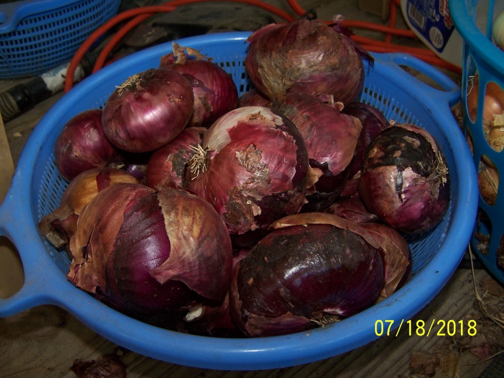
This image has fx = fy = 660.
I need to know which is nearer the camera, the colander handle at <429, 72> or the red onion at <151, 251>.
The red onion.
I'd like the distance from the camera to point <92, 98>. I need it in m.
0.509 m.
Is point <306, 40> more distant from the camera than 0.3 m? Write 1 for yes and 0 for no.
1
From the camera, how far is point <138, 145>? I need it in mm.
441 mm.
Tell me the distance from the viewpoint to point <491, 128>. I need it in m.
0.454 m.
